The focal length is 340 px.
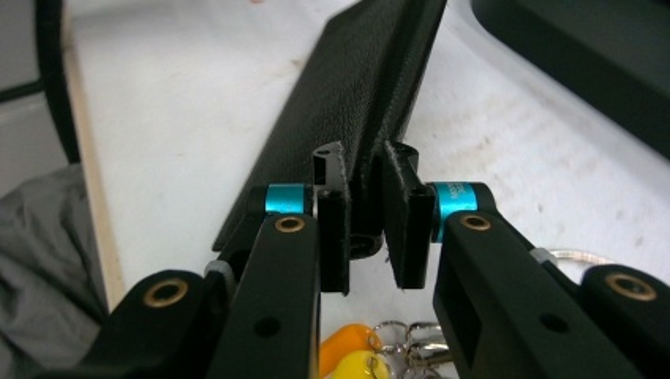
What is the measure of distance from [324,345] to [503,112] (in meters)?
0.170

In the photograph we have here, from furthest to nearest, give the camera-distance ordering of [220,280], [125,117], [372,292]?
1. [125,117]
2. [372,292]
3. [220,280]

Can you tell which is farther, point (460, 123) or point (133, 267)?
point (460, 123)

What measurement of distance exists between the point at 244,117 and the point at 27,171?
4.268 feet

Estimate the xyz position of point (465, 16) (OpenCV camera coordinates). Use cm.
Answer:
(10.2, -13.5, 26.7)

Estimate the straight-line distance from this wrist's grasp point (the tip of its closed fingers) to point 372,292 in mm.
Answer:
59

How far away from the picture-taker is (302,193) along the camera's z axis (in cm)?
8.9

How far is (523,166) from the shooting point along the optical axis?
0.618 ft

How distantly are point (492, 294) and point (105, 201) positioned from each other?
20.2 cm

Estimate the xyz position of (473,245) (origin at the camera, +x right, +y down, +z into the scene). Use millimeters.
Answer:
(27, 11, 68)

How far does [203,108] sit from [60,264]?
6.57 inches

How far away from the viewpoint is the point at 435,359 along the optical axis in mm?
135

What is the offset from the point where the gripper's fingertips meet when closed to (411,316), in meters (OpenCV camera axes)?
(0.024, 0.049, 0.036)

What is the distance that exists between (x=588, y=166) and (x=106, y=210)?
264 mm

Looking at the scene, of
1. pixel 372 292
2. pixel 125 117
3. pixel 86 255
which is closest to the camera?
pixel 372 292

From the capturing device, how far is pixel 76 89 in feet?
0.793

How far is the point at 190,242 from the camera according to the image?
0.172 metres

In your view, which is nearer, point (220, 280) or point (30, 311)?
point (220, 280)

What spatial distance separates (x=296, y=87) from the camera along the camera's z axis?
221mm

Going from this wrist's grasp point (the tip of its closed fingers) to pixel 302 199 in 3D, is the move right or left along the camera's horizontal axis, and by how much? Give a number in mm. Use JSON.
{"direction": "left", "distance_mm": 17}

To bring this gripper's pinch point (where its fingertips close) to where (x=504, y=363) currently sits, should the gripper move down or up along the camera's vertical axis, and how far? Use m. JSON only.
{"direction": "down", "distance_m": 0.019}

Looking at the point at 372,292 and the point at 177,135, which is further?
the point at 177,135

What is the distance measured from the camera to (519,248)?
2.57 inches

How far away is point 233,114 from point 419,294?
0.155 meters

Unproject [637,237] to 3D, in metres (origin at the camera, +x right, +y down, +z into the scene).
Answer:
(0.145, 0.023, 0.164)

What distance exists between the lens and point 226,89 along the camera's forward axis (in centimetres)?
23.3

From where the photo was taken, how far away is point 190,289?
0.058 m
